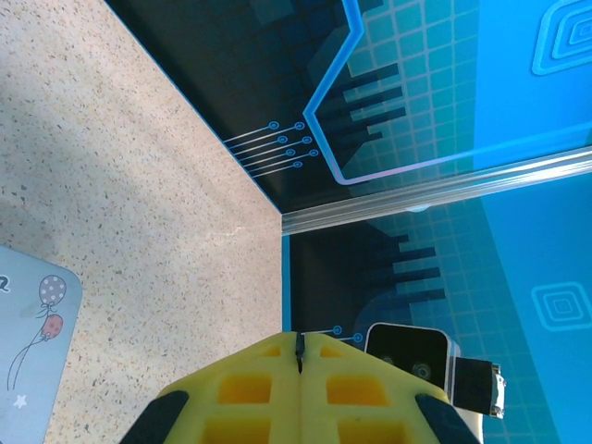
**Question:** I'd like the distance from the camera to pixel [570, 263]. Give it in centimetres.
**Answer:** 61.4 cm

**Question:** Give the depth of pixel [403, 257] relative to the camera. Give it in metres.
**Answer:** 0.729 m

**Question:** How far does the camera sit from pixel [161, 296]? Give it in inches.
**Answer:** 15.4 in

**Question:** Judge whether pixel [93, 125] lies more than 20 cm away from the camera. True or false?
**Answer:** true

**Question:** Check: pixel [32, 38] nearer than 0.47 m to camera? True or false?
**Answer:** true

